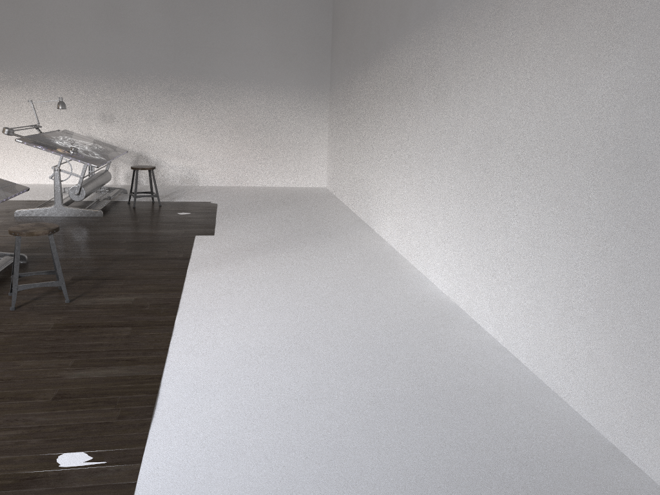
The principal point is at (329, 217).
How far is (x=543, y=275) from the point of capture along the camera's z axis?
3100 mm

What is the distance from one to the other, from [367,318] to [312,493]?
1.83 m

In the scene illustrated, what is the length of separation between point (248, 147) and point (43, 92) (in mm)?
3254

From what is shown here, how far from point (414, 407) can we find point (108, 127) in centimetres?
785

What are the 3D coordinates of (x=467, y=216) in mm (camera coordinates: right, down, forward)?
(982, -6, 4074)

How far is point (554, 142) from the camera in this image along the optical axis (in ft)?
9.82

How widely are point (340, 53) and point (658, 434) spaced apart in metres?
7.33

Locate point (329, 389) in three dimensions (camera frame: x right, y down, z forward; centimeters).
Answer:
(0, 88, 292)

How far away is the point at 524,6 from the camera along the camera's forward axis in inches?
130

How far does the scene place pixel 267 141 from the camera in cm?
961

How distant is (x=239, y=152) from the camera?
956 centimetres

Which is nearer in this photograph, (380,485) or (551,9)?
(380,485)

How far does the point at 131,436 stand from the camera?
8.04ft

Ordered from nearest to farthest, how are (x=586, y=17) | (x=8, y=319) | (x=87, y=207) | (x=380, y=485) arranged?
(x=380, y=485) < (x=586, y=17) < (x=8, y=319) < (x=87, y=207)

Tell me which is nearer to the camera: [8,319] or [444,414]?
[444,414]

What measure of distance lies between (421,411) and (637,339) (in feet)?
3.31

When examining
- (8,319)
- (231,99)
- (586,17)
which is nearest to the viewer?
(586,17)

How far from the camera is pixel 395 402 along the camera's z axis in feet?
9.25

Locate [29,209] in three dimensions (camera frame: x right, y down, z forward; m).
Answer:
(-3.52, -0.09, 6.68)

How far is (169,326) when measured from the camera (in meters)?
3.64

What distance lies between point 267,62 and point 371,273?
18.1ft

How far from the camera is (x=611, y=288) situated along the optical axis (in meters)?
2.55
